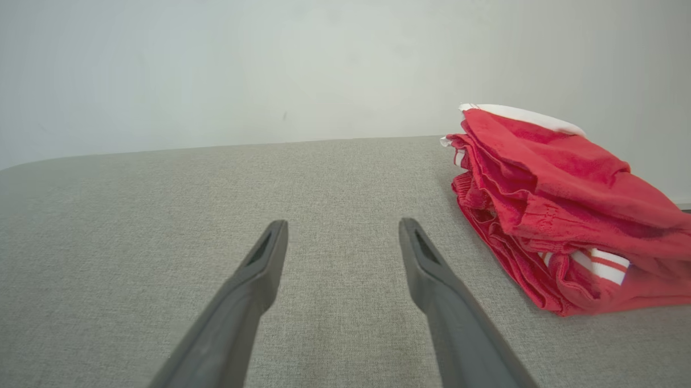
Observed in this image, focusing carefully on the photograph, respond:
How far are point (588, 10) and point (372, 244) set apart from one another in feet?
2.093

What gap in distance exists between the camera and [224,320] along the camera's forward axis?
6.5cm

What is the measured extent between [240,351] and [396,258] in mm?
172

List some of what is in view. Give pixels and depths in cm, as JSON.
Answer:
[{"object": "garment", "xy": [563, 210], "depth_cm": 16.3}]

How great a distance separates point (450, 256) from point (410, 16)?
0.491 meters

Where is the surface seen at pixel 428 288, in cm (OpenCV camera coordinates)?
(2.4, 2.8, 7.9)

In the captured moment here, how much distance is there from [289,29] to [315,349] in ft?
1.850

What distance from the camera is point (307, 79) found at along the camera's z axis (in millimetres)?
592

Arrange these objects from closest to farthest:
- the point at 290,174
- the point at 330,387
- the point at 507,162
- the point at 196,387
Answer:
the point at 196,387, the point at 330,387, the point at 507,162, the point at 290,174

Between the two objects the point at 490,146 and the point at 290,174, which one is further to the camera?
the point at 290,174

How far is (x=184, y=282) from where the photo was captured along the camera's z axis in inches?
8.52

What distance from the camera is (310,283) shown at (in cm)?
20.8

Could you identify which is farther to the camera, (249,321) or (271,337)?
(271,337)

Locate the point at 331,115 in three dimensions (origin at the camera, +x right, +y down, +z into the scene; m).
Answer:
(-0.030, -0.171, 0.625)

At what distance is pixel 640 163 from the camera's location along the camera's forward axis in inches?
25.81

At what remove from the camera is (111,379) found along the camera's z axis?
0.536 feet

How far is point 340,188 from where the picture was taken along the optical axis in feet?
1.019

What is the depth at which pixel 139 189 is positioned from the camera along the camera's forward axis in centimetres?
33.7
